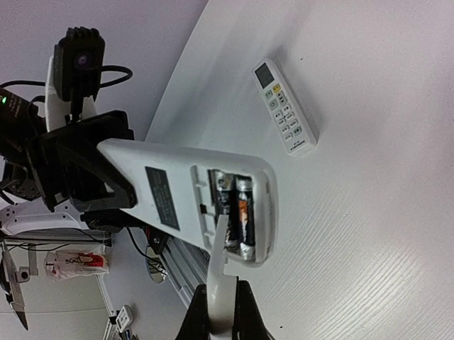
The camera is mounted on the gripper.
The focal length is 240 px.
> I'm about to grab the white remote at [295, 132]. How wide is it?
3.7 cm
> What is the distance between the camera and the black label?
12.0 cm
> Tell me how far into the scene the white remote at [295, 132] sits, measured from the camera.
27.5 cm
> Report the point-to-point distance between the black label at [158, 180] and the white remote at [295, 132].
20.1 cm
